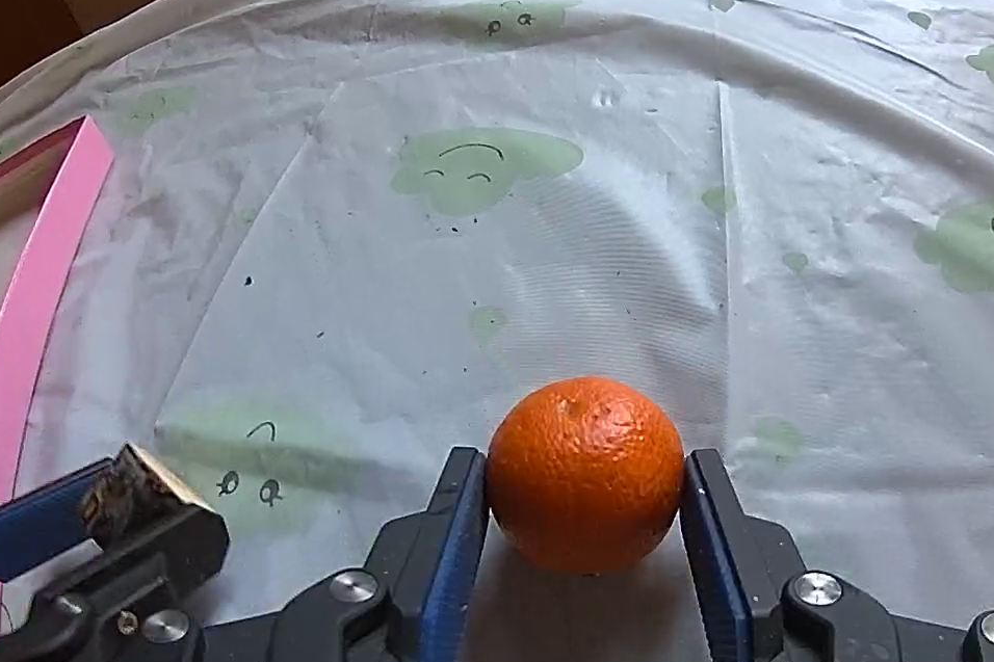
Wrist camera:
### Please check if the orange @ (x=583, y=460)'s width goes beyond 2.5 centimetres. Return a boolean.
true

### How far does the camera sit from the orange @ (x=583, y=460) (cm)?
It's about 10.8 centimetres away.

